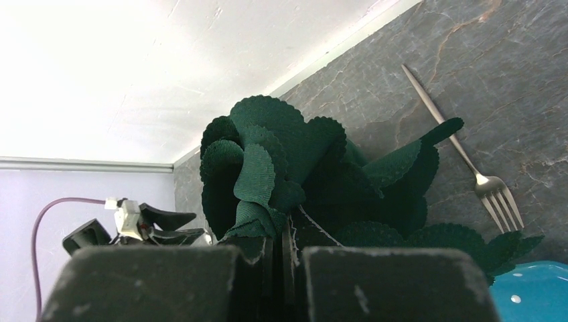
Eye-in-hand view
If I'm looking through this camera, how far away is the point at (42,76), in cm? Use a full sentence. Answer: The camera is separated from the point at (42,76) by 47.6 centimeters.
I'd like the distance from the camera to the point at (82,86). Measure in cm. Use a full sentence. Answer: Looking through the camera, the point at (82,86) is about 51.5 centimeters away.
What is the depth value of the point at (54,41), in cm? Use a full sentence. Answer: The depth of the point at (54,41) is 40.2 centimeters.
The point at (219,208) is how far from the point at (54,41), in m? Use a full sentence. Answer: The point at (219,208) lies at a distance from the point at (54,41) of about 0.445 meters.
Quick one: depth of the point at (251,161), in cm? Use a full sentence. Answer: The camera sees the point at (251,161) at a depth of 11.1 centimeters.
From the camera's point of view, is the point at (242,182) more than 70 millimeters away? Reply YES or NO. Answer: YES
